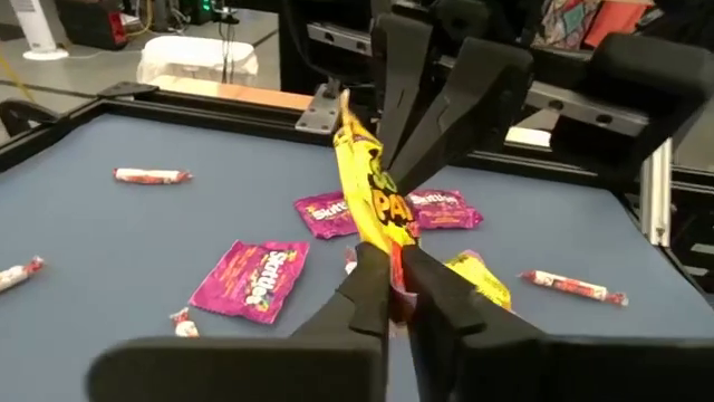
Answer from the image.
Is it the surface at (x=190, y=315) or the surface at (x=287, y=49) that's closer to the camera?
The surface at (x=190, y=315).

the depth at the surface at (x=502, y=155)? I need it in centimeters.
51cm.

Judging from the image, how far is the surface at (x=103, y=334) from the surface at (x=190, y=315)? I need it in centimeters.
6cm.

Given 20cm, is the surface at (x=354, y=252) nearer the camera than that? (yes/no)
No.

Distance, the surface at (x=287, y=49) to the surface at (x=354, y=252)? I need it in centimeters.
121cm.

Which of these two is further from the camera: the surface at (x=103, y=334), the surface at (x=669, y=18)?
The surface at (x=669, y=18).

